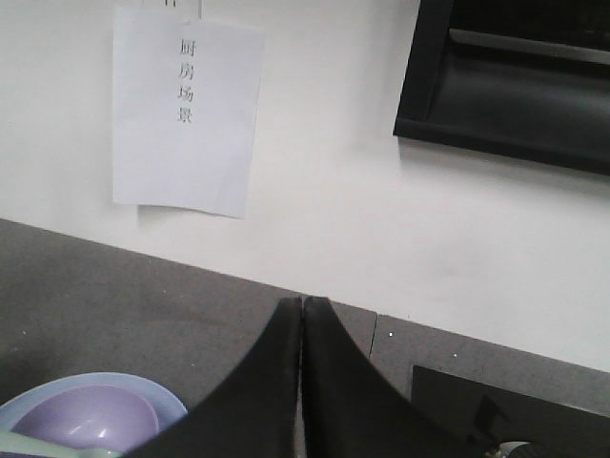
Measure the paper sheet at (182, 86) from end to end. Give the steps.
Actual span ≈ 27.5 cm
Edges: (169, 205), (190, 23)
Apparent span = √((190 − 169)² + (205 − 23)²) = 183 px
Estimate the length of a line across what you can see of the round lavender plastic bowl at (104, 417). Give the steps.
Actual span ≈ 12.3 cm
Edges: (30, 410), (159, 423)
Apparent span = √((159 − 30)² + (423 − 410)²) = 130 px
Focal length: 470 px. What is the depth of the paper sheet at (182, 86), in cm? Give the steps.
Depth = focal length × actual span / apparent span = 470 × 27.5 / 183 = 70.6 cm
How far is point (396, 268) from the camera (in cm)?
72.6
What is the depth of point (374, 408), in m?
0.070
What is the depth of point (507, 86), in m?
0.561
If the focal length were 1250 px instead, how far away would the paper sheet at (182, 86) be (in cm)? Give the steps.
Depth = focal length × actual span / apparent span = 1250 × 27.5 / 183 = 187.8 cm
